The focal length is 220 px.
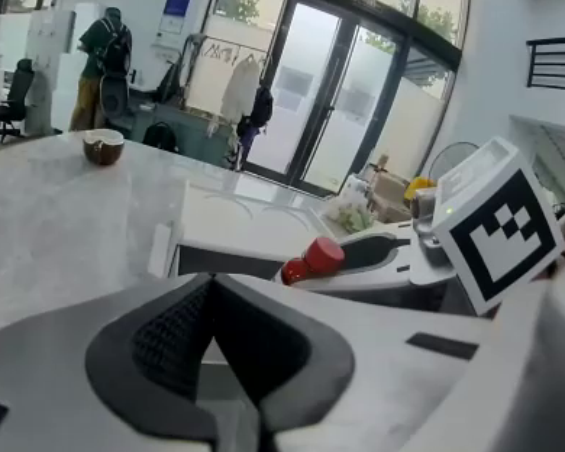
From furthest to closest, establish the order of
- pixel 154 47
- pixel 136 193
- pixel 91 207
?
pixel 154 47, pixel 136 193, pixel 91 207

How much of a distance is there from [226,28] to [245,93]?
3.277 ft

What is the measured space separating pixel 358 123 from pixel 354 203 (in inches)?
102.53

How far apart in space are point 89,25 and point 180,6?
114.7cm

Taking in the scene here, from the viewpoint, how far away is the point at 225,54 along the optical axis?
1.90 metres

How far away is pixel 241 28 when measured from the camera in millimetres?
1950

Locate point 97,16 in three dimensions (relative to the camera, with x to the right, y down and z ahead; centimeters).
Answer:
(-189.1, -225.7, 109.4)

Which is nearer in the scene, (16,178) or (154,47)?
(16,178)

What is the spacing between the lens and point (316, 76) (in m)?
2.39

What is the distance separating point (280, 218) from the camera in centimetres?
36.9

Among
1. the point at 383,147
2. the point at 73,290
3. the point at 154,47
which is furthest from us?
the point at 383,147

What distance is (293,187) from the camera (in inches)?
124.89

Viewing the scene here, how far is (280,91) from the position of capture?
2446mm

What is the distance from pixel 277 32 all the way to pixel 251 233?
2.85 meters

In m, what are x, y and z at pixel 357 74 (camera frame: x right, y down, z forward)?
(1.071, -1.818, 2.439)

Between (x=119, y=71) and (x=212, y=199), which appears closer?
(x=212, y=199)

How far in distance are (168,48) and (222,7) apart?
35.10 inches

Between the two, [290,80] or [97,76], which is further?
[290,80]

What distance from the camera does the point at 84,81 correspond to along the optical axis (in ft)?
3.89

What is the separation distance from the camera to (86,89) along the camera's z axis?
123.6cm

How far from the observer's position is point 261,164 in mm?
2937

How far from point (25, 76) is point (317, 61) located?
3807 millimetres

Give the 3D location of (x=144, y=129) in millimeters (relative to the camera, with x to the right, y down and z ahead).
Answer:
(-1403, -966, 1798)
